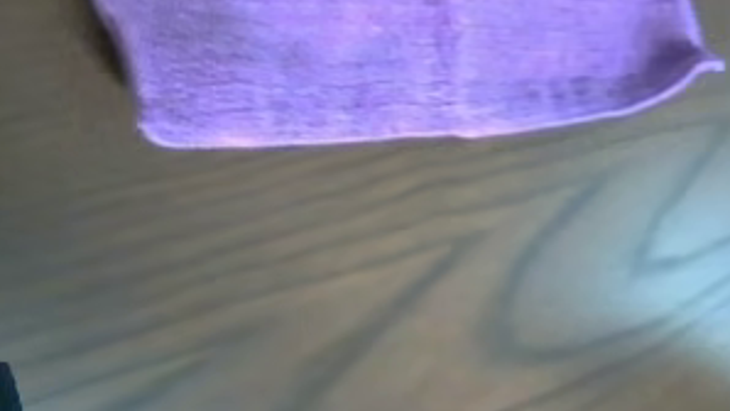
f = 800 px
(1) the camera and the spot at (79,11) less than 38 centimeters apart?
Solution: Yes
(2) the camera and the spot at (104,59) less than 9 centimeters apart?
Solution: No
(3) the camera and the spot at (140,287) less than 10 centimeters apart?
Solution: No
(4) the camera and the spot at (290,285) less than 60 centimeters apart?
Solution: Yes
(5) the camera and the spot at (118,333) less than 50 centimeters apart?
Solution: Yes
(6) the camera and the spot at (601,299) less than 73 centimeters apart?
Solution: Yes
